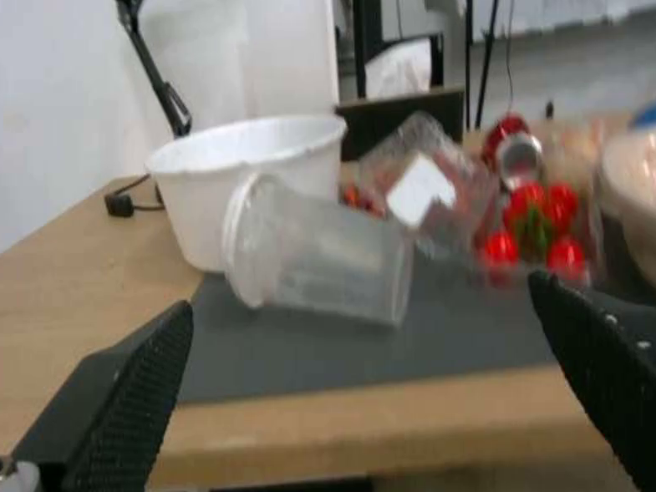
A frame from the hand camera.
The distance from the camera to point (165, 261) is 45.6 cm.
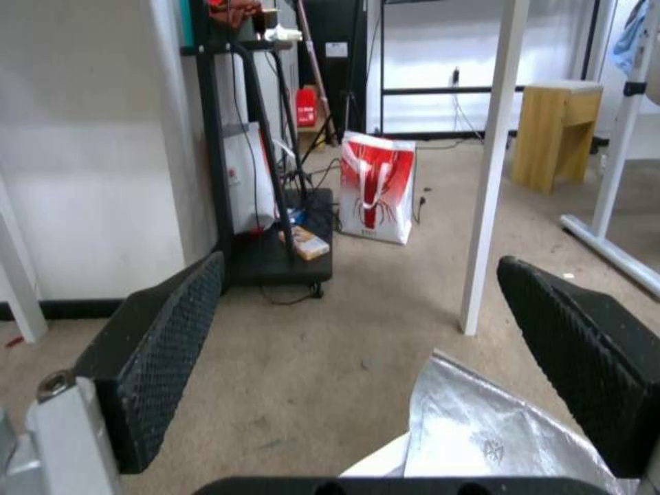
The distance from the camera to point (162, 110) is 81.0 cm.
